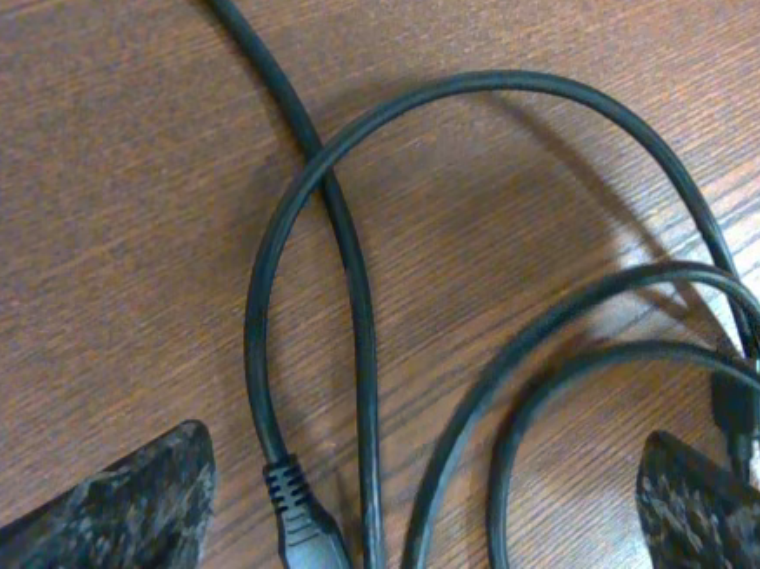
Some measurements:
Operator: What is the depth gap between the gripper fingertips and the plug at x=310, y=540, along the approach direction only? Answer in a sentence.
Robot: The axial distance from the jaws to the plug at x=310, y=540 is 2.7 centimetres.
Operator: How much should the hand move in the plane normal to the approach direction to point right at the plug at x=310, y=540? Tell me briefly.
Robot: Move the gripper 3.2 centimetres left and 5.6 centimetres down.
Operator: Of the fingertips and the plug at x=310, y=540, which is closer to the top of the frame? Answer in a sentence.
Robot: The fingertips are closer to the top edge than the plug at x=310, y=540.
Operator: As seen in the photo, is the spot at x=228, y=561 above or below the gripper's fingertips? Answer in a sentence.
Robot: The spot at x=228, y=561 appears below the gripper's fingertips in the photo.
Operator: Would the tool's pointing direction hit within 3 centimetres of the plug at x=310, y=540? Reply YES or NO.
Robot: NO
